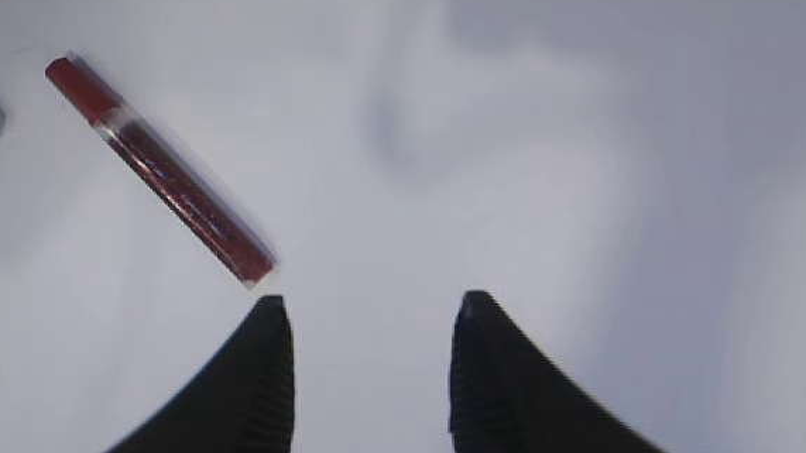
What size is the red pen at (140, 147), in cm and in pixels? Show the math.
Actual size ≈ 13.0 cm
Opposite edges: (56, 60), (265, 275)
Size in pixels = √((265 − 56)² + (275 − 60)²) = 300 px
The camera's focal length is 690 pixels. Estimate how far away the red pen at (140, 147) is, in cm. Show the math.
Distance from the camera = focal length × actual size ÷ size in pixels = 690 × 13.0 ÷ 300 = 29.9 cm
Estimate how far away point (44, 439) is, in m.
0.358
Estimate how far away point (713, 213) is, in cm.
24.8
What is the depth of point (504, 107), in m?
0.262
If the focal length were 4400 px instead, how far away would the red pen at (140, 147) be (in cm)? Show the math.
Distance from the camera = focal length × actual size ÷ size in pixels = 4400 × 13.0 ÷ 300 = 190.7 cm
